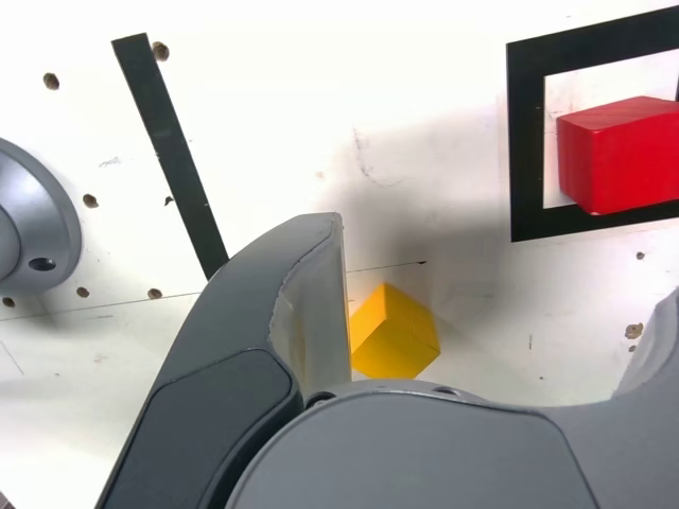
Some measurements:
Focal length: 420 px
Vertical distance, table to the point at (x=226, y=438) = 18.5 centimetres
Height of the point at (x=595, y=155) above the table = 3.9 centimetres
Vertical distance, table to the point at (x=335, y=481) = 19.3 centimetres
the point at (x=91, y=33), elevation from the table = 0.0 centimetres
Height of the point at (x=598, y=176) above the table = 4.0 centimetres
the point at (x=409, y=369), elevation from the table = 4.0 centimetres
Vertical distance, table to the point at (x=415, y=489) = 19.4 centimetres
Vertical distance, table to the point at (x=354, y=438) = 18.7 centimetres
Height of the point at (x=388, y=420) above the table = 18.5 centimetres
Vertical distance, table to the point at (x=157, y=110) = 0.0 centimetres
